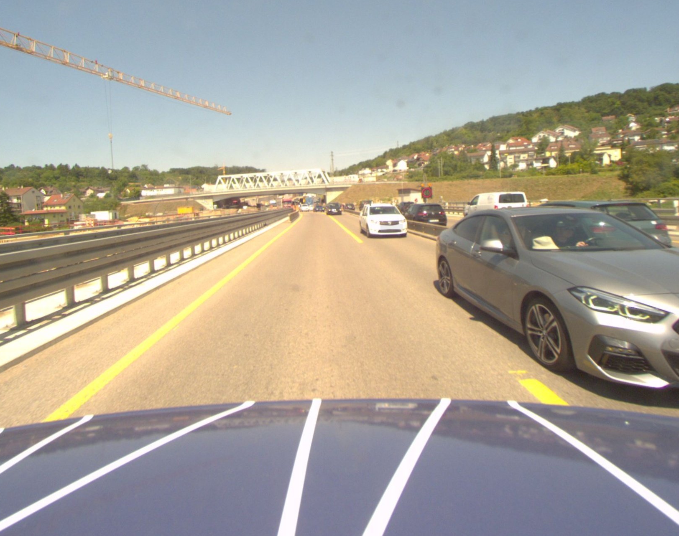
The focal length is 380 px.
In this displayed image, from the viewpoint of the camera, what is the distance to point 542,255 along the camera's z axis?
190 inches

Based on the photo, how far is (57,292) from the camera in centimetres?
525

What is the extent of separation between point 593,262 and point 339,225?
932 inches

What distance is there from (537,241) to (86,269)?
714 centimetres

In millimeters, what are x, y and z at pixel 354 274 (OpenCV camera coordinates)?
(349, 116, 9114)

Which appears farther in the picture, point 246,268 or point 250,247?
point 250,247

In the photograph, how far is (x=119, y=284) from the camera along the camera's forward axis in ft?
27.0

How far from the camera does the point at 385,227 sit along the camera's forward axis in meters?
17.3

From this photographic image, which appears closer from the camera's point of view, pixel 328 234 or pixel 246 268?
pixel 246 268

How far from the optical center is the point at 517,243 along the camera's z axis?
6.31 m

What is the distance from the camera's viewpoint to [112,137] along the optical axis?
2398 inches

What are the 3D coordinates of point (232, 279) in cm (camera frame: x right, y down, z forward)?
(-249, 25, 884)

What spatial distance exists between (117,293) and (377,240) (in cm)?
1133

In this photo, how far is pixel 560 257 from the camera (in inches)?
185

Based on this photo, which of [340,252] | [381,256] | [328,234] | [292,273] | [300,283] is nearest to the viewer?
[300,283]

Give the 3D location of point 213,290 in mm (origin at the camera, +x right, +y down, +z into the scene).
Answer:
(-2575, 438, 7761)

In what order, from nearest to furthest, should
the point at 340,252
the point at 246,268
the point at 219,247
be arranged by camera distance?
the point at 246,268 < the point at 340,252 < the point at 219,247

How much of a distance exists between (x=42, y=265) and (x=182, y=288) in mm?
3263

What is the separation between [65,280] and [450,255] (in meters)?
5.63

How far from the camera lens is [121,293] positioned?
7.34 metres

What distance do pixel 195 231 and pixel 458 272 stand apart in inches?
327

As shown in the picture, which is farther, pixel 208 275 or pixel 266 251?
pixel 266 251

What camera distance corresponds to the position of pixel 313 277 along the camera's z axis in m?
8.81
